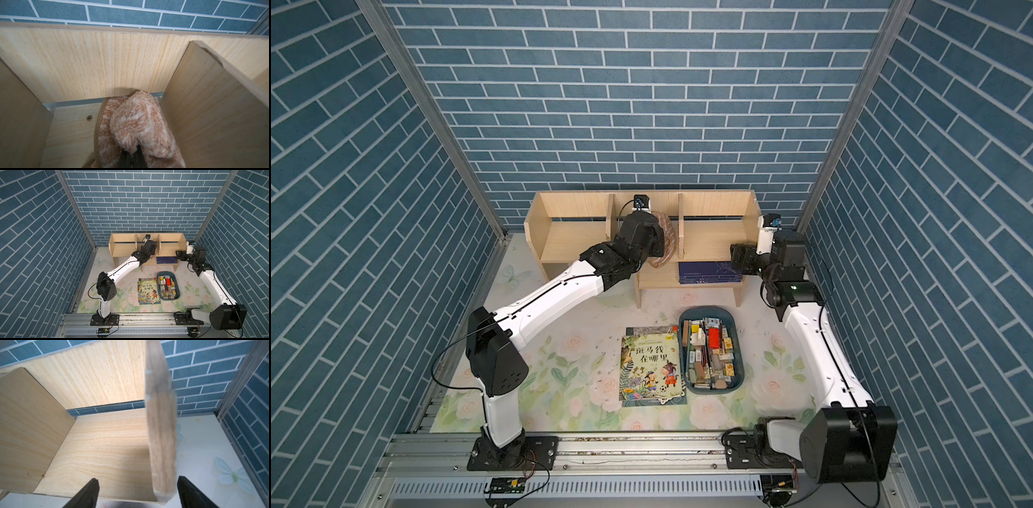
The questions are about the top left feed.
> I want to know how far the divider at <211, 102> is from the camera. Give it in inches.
It's about 3.2 inches away.
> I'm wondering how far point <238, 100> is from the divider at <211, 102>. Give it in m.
0.019 meters
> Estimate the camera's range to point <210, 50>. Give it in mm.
83 millimeters from the camera.
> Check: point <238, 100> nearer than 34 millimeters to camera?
nope
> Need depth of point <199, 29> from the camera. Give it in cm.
About 35.8 centimeters from the camera.
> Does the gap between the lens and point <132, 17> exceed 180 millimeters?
yep
